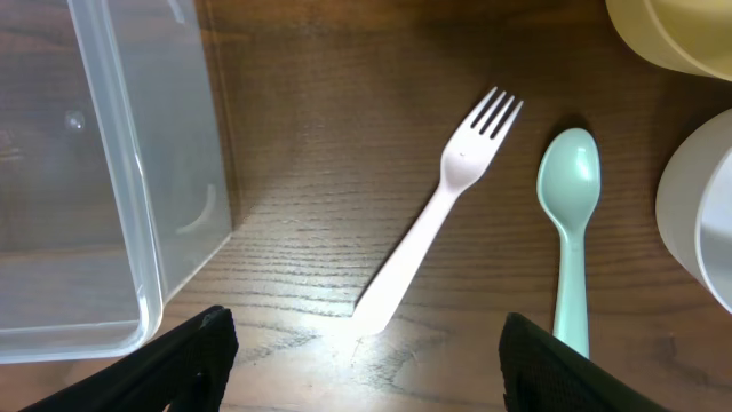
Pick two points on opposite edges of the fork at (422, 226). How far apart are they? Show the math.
Actual size: about 16.7 cm
Edge pixels: (356, 332), (504, 95)
Size in pixels = sqrt((504 - 356)^2 + (332 - 95)^2) = 279 px
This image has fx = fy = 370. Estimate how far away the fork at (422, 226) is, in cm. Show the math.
Distance = focal length * actual size / size in pixels = 370 * 16.7 / 279 = 22.1 cm
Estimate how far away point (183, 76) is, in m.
0.208
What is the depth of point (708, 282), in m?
0.165
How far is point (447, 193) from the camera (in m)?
0.210
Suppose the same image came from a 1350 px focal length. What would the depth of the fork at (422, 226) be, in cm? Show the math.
Distance = focal length * actual size / size in pixels = 1350 * 16.7 / 279 = 80.8 cm
